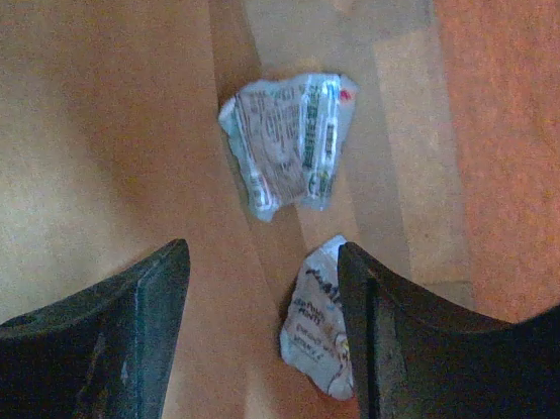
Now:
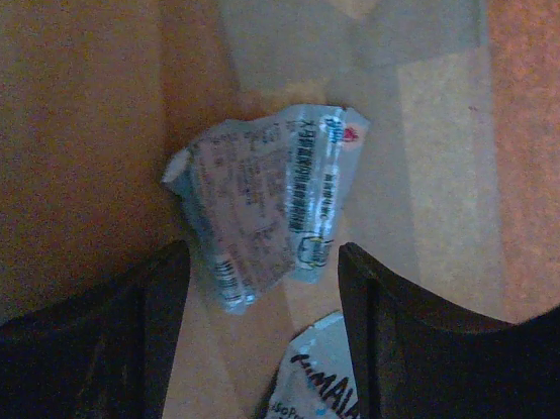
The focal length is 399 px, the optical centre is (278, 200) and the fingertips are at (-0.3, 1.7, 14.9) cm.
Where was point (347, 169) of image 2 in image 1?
[343, 120]
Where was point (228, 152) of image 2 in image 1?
[260, 104]
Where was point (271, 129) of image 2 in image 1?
[288, 90]
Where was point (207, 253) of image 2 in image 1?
[245, 173]
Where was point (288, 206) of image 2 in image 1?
[301, 148]
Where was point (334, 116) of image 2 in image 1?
[332, 81]
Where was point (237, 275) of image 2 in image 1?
[266, 187]
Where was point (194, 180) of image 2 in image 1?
[238, 120]
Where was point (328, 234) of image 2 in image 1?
[331, 170]
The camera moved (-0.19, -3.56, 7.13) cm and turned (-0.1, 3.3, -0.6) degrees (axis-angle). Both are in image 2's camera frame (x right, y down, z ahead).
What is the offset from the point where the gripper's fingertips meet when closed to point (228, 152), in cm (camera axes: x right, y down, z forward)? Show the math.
In image 1: (260, 104)
Lens distortion: small
With the camera's turn undone = (260, 104) rotated by (0.1, -3.3, 0.6) degrees = (238, 103)
Parallax in y = 103 - 152 = -49 px
Pixels from centre = 103 - 200 = -97 px
Depth = (focal length * move down - pixels from centre * move ahead) / parallax = (399 * (-3.56) - (-97) * 7.13) / (-49) = (-1420.44 - (-691.61)) / (-49) = -728.83 / (-49) = 14.9 cm
Right of the camera = (x - centre x) * depth / focal length = (228 - 278) * 14.9 / 399 = -1.9 cm
Down from the camera = (y - centre y) * depth / focal length = (152 - 200) * 14.9 / 399 = -1.8 cm
Offset = (right, down, depth) - fingertips = (-1.9, -1.8, 14.9) - (-0.3, 1.7, 14.9) = (-1.6, -3.5, 0.0) cm
Would the fingertips close on that exact spot? no
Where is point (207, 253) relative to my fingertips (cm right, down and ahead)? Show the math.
In image 1: (245, 173)
Lens distortion: small
With the camera's turn undone = (245, 173) rotated by (0.1, -3.3, 0.6) degrees = (222, 172)
Parallax in y = 172 - 253 = -81 px
Pixels from centre = 172 - 200 = -28 px
Depth = (focal length * move down - pixels from centre * move ahead) / parallax = (399 * (-3.56) - (-28) * 7.13) / (-81) = (-1420.44 - (-199.64)) / (-81) = -1220.8 / (-81) = 15.1 cm
Right of the camera = (x - centre x) * depth / focal length = (207 - 278) * 15.1 / 399 = -2.7 cm
Down from the camera = (y - centre y) * depth / focal length = (253 - 200) * 15.1 / 399 = 2.0 cm
Offset = (right, down, depth) - fingertips = (-2.7, 2.0, 15.1) - (-0.3, 1.7, 14.9) = (-2.4, 0.3, 0.2) cm
Would the fingertips close on that exact spot? maybe
